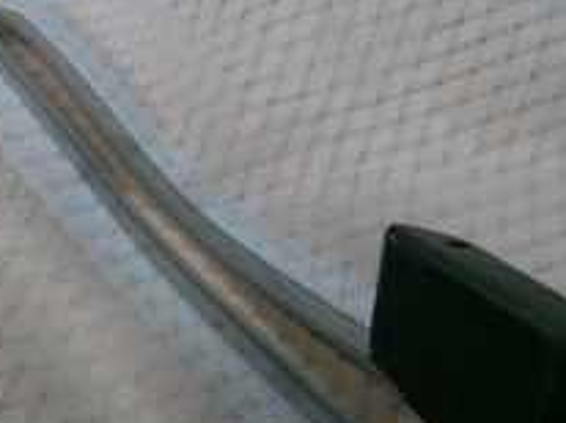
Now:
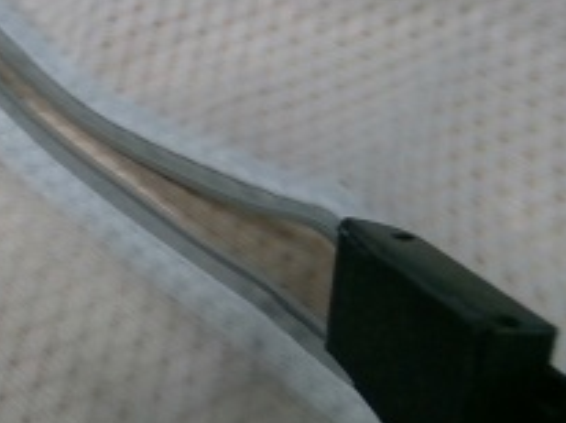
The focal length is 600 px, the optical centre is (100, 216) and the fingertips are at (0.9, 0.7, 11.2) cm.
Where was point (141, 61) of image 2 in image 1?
[268, 165]
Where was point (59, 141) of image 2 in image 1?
[163, 248]
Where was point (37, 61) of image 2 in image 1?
[146, 151]
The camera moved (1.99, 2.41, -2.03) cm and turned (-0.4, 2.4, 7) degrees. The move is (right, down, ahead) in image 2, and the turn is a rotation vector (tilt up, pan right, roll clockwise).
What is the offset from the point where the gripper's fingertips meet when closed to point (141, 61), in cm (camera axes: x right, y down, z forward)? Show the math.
In image 1: (268, 165)
Lens distortion: small
Without the rotation = (268, 165) rotated by (0.4, -2.4, -7) degrees = (234, 143)
Shift in x = 234 - 141 = 93 px
Pixels from centre = 234 - 100 = 134 px
Depth = (focal length × move right - pixels from centre × move ahead) / shift = (600 × 1.99 - 134 × (-2.03)) / 93 = (1194 - (-272.02)) / 93 = 1466.02 / 93 = 15.8 cm
Right of the camera = (x - centre x) × depth / focal length = (141 - 100) × 15.8 / 600 = 1.1 cm
Down from the camera = (y - centre y) × depth / focal length = (61 - 216) × 15.8 / 600 = -4.1 cm
Offset = (right, down, depth) - fingertips = (1.1, -4.1, 15.8) - (0.9, 0.7, 11.2) = (0.2, -4.8, 4.6) cm
Would the fingertips close on that exact spot? no
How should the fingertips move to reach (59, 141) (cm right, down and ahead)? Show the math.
In image 1: (163, 248)
Lens distortion: small
Without the rotation = (163, 248) rotated by (0.4, -2.4, -7) degrees = (141, 237)
Shift in y = 237 - 141 = 96 px
Pixels from centre = 237 - 216 = 21 px
Depth = (focal length × move down - pixels from centre × move ahead) / shift = (600 × 2.41 - 21 × (-2.03)) / 96 = (1446 - (-42.63)) / 96 = 1488.63 / 96 = 15.5 cm
Right of the camera = (x - centre x) × depth / focal length = (59 - 100) × 15.5 / 600 = -1.1 cm
Down from the camera = (y - centre y) × depth / focal length = (141 - 216) × 15.5 / 600 = -1.9 cm
Offset = (right, down, depth) - fingertips = (-1.1, -1.9, 15.5) - (0.9, 0.7, 11.2) = (-2.0, -2.6, 4.3) cm
Would the fingertips close on that exact spot? no
